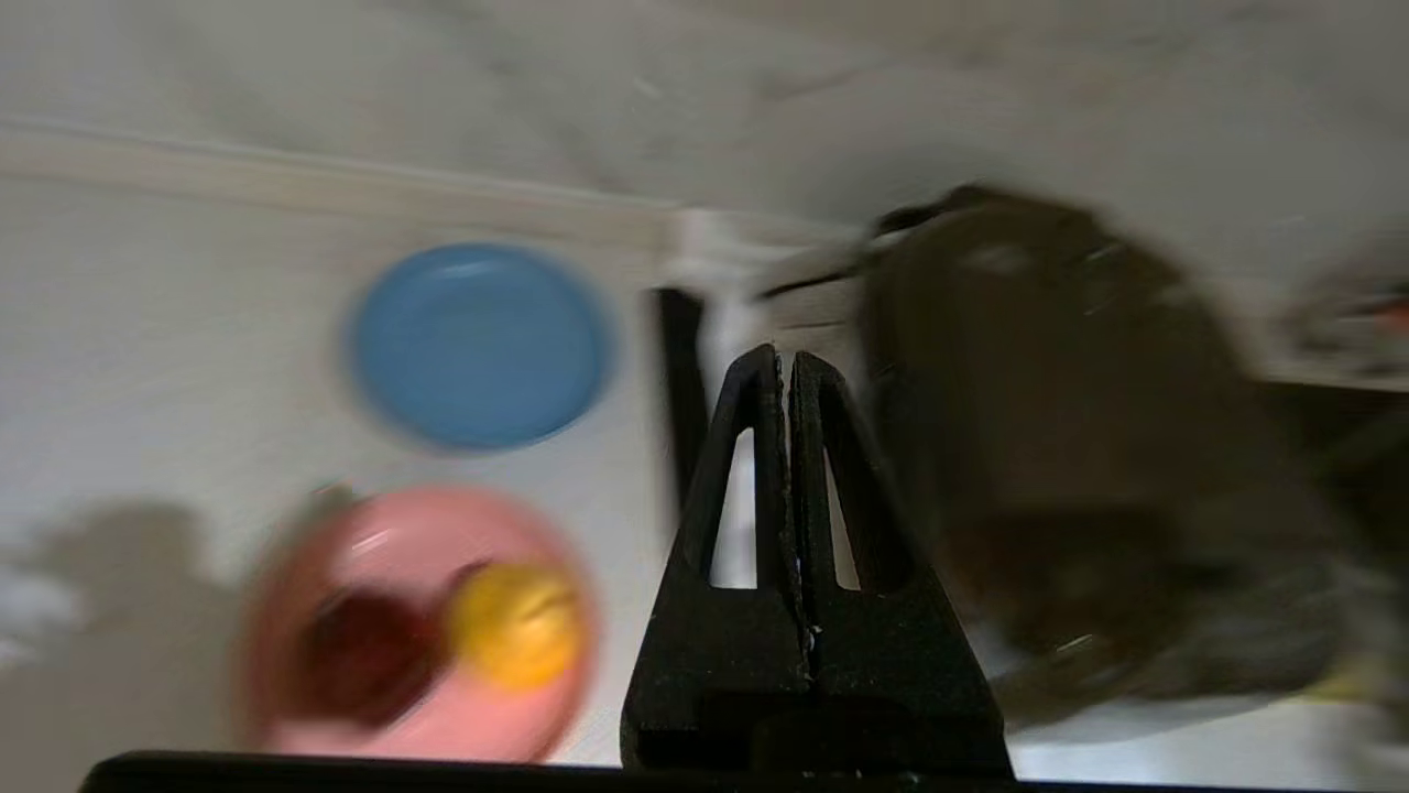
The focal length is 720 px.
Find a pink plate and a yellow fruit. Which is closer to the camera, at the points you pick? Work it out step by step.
Pink plate: at (403, 541), depth: about 45.7 cm
Yellow fruit: at (515, 609), depth: about 40.9 cm
Depths: 40.9 < 45.7
Closer to the camera: yellow fruit
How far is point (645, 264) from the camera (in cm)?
67.4
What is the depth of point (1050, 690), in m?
0.373
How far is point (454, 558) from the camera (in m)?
0.465
